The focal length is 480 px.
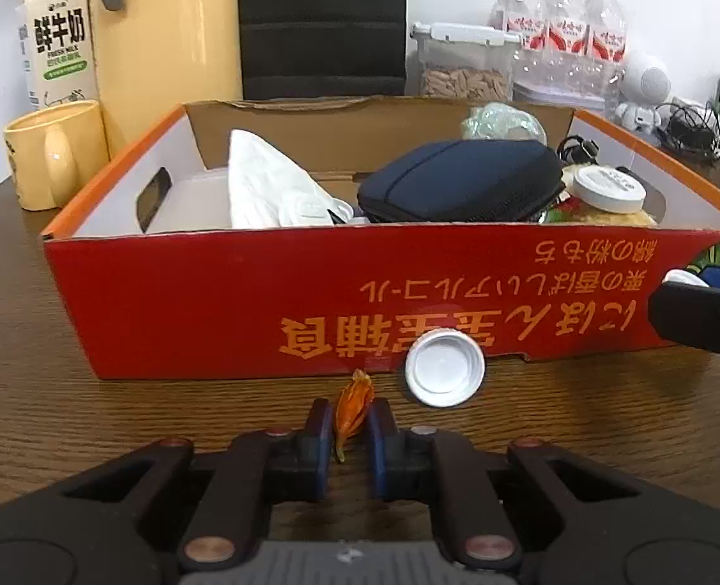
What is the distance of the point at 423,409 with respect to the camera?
0.178m

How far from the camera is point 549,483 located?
0.245ft

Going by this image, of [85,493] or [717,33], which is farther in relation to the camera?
[717,33]

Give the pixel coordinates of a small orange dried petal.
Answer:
(352, 407)

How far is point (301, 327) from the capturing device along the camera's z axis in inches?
6.83

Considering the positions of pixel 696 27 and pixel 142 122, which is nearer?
pixel 142 122

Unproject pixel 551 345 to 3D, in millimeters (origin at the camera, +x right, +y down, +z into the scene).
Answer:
(83, 23, 195)

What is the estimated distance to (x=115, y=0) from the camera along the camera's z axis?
28.5 centimetres

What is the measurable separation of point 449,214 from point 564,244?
4.7cm

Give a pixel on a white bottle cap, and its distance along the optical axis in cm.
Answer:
(444, 368), 18.0 cm

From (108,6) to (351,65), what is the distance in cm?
26.6

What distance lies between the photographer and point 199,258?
0.498 ft

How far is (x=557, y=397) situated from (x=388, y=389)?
0.071 m

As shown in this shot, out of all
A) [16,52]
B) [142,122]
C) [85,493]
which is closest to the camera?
[85,493]

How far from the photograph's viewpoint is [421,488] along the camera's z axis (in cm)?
9.5

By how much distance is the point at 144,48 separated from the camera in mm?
325

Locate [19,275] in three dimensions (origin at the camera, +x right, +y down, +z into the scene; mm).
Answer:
(-225, -11, 258)

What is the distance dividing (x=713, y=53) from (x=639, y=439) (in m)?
0.751

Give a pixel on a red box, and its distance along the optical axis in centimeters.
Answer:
[239, 299], 16.4 centimeters

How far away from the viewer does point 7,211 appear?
349mm
